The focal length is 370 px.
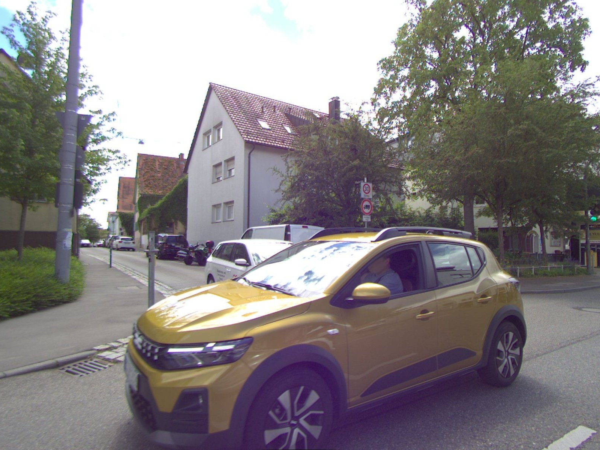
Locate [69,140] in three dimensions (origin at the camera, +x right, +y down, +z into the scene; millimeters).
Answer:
(-5461, -1922, 8767)

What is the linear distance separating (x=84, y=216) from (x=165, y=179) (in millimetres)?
21682

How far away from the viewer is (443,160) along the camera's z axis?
12548 millimetres

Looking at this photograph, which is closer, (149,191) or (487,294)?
(487,294)

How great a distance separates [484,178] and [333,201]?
581 centimetres

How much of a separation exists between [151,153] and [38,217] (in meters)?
37.1

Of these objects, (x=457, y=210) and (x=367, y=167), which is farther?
(x=457, y=210)

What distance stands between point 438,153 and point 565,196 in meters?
6.89

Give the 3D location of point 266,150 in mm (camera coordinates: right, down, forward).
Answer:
(-2085, -4539, 23331)

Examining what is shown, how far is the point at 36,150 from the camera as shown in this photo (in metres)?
11.7

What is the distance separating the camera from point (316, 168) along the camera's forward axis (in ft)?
49.1

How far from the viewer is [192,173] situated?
29730mm

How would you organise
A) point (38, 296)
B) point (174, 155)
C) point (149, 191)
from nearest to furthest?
point (38, 296), point (149, 191), point (174, 155)

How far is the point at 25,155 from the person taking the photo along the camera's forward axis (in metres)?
11.3

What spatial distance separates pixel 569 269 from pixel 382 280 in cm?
1738

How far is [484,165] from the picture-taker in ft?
45.4

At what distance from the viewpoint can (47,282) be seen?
7.95 m

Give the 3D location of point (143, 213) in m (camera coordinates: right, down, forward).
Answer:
(-16.93, -1.19, 39.98)

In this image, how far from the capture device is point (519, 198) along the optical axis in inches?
550

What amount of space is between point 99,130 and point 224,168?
11469 mm

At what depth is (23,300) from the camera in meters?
7.16

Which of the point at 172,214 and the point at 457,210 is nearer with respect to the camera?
the point at 457,210

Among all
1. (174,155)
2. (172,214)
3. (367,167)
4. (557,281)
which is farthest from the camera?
(174,155)
